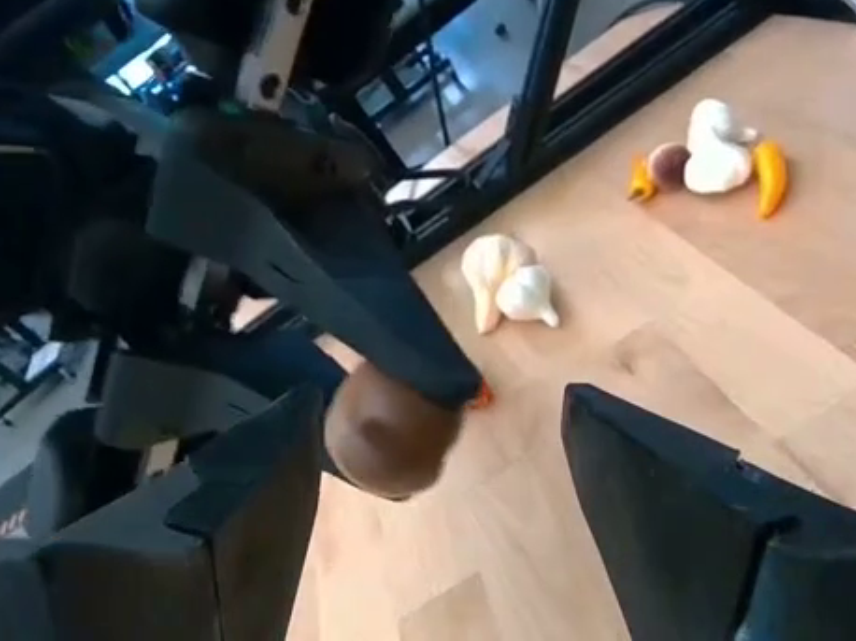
To keep clear of the white garlic-like bulb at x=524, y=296, which way should the gripper head, left or right, from the camera's view? Answer: left
Which answer, left or right, is the true side of the gripper where the white garlic-like bulb sits in the camera view? Answer: right
Hit the orange pepper at x=769, y=154 from its right side, as seen in the image: would it move toward the picture's middle? Answer: yes
A horizontal line sweeps down the photo from the top edge. Which of the white garlic-like bulb or the orange pepper at x=769, y=154 does it touch first? Answer: the orange pepper
Suppose the image is mirrored top-to-bottom; is the white garlic-like bulb then positioned higher in it than the orange pepper at x=769, y=154? Answer: yes
